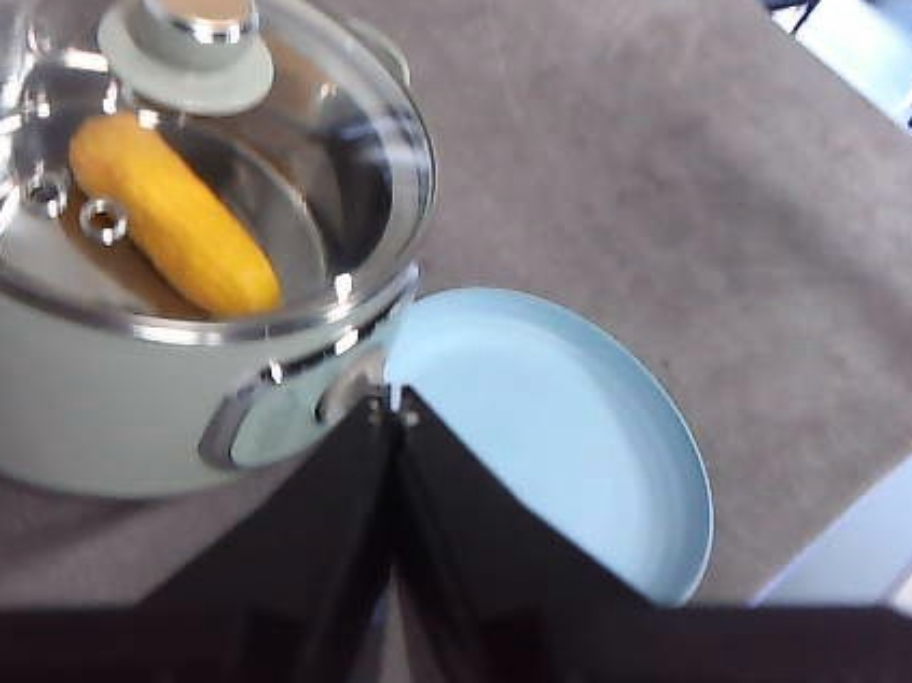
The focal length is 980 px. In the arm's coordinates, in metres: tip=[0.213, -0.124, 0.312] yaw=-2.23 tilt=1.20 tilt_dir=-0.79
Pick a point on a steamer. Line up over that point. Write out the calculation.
Steamer: pixel (72, 371)
Spot straight below the gripper: below the picture
Offset right in the picture ≈ -0.055 m
Offset up in the picture ≈ 0.137 m
Picture right, in the arm's axes = (cos(yaw), sin(yaw)) = (cos(-2.23), sin(-2.23)) = (-0.612, -0.790)
Picture up, in the arm's axes = (-sin(yaw), cos(yaw)) = (0.790, -0.612)
Move = offset right × picture right + offset up × picture up = -0.055 × (-0.612, -0.790) + 0.137 × (0.790, -0.612) = (0.142, -0.040) m
Target = tip + move = (0.213, -0.124) + (0.142, -0.040) = (0.355, -0.164) m
Length of the move = √(0.142² + (-0.040)²) = 0.148 m
Lined up before moving (within 0.02 m)? 0.148 ≥ 0.02, so no
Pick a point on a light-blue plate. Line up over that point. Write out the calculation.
Light-blue plate: pixel (572, 436)
Spot straight below the gripper: below the picture
Offset right in the picture ≈ 0.200 m
Offset up in the picture ≈ 0.232 m
Picture right, in the arm's axes = (cos(yaw), sin(yaw)) = (cos(-2.23), sin(-2.23)) = (-0.612, -0.790)
Picture up, in the arm's axes = (-sin(yaw), cos(yaw)) = (0.790, -0.612)
Move = offset right × picture right + offset up × picture up = 0.200 × (-0.612, -0.790) + 0.232 × (0.790, -0.612) = (0.061, -0.300) m
Target = tip + move = (0.213, -0.124) + (0.061, -0.300) = (0.274, -0.424) m
Length of the move = √(0.061² + (-0.300)²) = 0.306 m
Lined up before moving (within 0.02 m)? 0.306 ≥ 0.02, so no
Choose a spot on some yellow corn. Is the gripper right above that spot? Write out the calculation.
Yellow corn: pixel (173, 212)
Spot straight below the gripper: below the picture
Offset right in the picture ≈ -0.035 m
Offset up in the picture ≈ 0.254 m
Picture right, in the arm's axes = (cos(yaw), sin(yaw)) = (cos(-2.23), sin(-2.23)) = (-0.612, -0.790)
Picture up, in the arm's axes = (-sin(yaw), cos(yaw)) = (0.790, -0.612)
Move = offset right × picture right + offset up × picture up = -0.035 × (-0.612, -0.790) + 0.254 × (0.790, -0.612) = (0.222, -0.128) m
Target = tip + move = (0.213, -0.124) + (0.222, -0.128) = (0.435, -0.252) m
Length of the move = √(0.222² + (-0.128)²) = 0.256 m
Lined up (within 0.02 m)? 0.256 ≥ 0.02, so no
